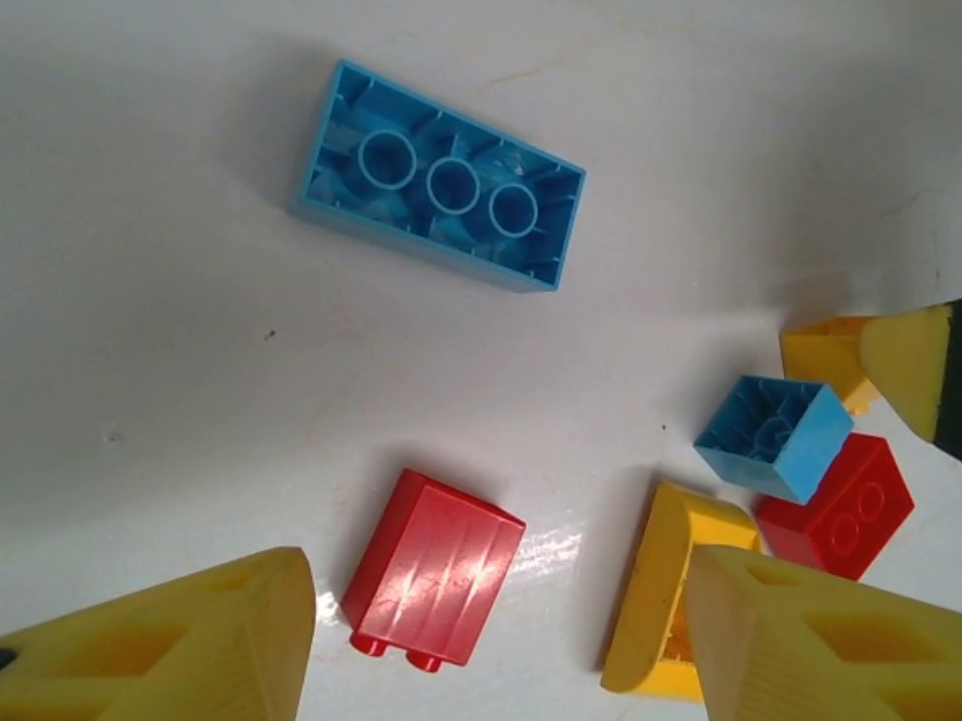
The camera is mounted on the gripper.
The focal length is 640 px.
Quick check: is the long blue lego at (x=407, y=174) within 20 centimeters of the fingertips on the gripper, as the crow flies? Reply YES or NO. YES
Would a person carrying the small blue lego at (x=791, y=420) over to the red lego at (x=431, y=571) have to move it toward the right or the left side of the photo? left
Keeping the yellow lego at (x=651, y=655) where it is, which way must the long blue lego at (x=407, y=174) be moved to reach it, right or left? right
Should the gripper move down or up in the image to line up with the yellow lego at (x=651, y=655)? down
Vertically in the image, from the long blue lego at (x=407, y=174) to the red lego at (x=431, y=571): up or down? down
